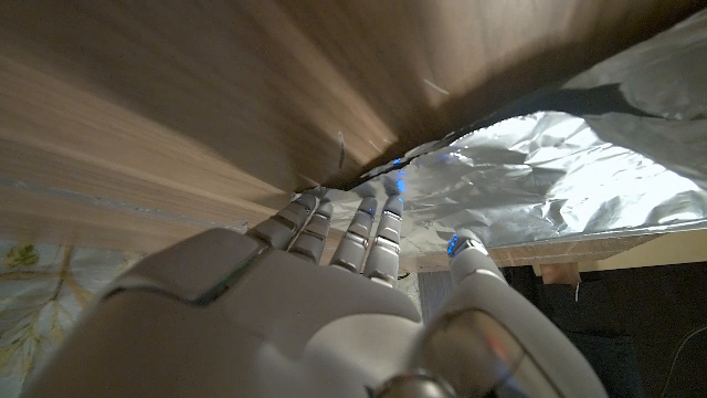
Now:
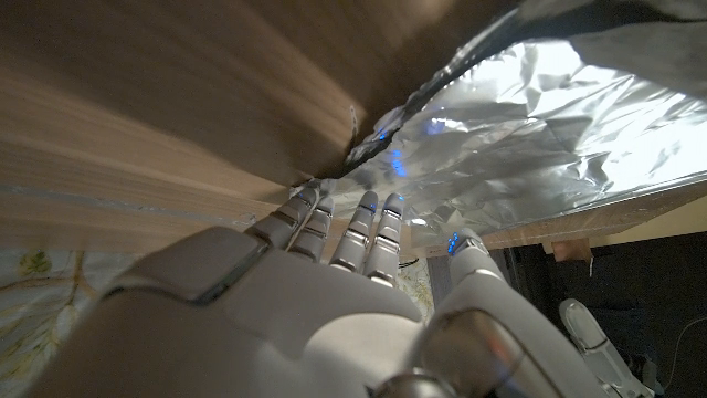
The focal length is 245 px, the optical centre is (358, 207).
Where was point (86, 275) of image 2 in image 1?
[73, 271]
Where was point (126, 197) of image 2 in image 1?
[123, 197]
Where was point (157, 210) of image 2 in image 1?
[152, 211]
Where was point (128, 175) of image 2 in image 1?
[128, 177]
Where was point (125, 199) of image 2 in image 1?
[122, 199]
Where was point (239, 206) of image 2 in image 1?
[232, 212]
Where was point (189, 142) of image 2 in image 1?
[189, 152]
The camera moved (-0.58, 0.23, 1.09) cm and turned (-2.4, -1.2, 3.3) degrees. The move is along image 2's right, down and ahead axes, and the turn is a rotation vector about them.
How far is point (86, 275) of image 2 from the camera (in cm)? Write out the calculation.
In image 1: (73, 271)
Lens distortion: small
Without the rotation = (73, 271) rotated by (2.4, 1.2, -3.3) degrees = (92, 274)
Shift in x = 92 − 86 = 6 px, too small to triangulate
Estimated depth ≈ 34.3 cm
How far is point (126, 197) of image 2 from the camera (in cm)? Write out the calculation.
In image 1: (123, 197)
Lens distortion: small
Without the rotation = (123, 197) rotated by (2.4, 1.2, -3.3) degrees = (132, 200)
Shift in x = 132 − 126 = 6 px, too small to triangulate
Estimated depth ≈ 18.4 cm
